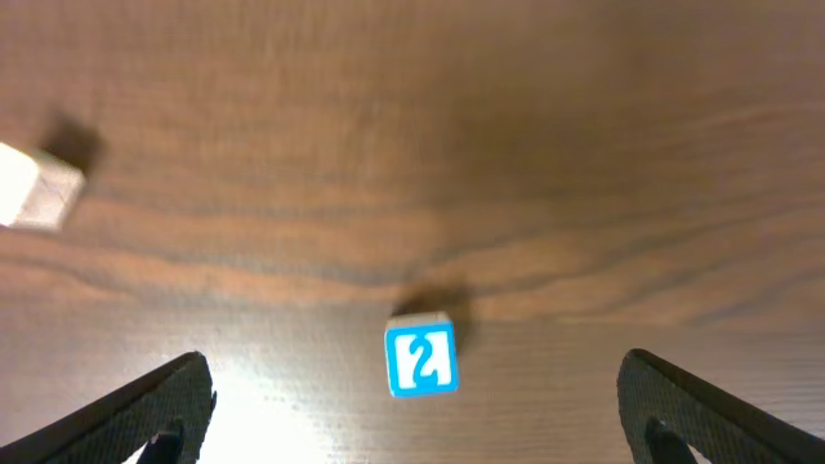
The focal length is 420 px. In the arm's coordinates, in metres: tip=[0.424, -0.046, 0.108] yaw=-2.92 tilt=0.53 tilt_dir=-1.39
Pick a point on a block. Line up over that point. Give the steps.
Block: pixel (419, 335)
Spot straight below the gripper: (404, 330)
Gap right in the image ≈ 0.007 m
Gap up in the image ≈ -0.002 m
Image right, in the arm's axes = (cos(yaw), sin(yaw)) = (cos(-2.92), sin(-2.92)) = (-0.976, -0.220)
Image up, in the arm's axes = (-sin(yaw), cos(yaw)) = (0.220, -0.976)
Move = gap right × image right + gap up × image up = 0.007 × (-0.976, -0.220) + (-0.002) × (0.220, -0.976) = (-0.007, 0.000) m
Target = tip + move = (0.424, -0.046) + (-0.007, 0.000) = (0.417, -0.046) m
Distance to move = √((-0.007)² + 0.000²) = 0.007 m
Lined up to begin with (within 0.02 m)? 0.007 < 0.02, so yes
